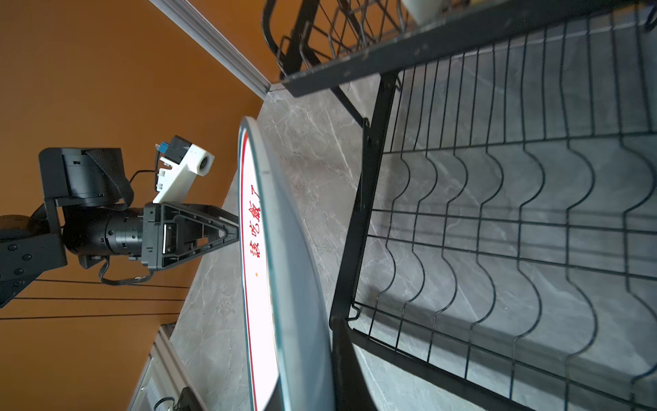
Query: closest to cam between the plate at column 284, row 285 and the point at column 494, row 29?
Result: The plate at column 284, row 285 is closest.
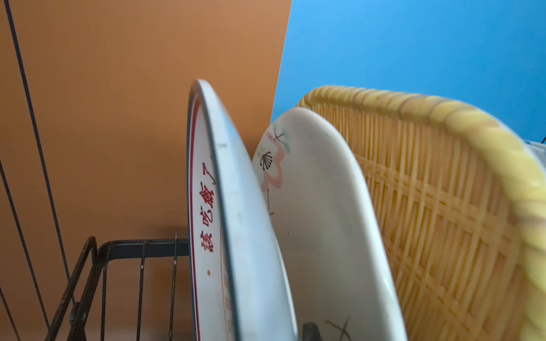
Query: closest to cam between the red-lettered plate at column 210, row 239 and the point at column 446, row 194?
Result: The point at column 446, row 194 is closest.
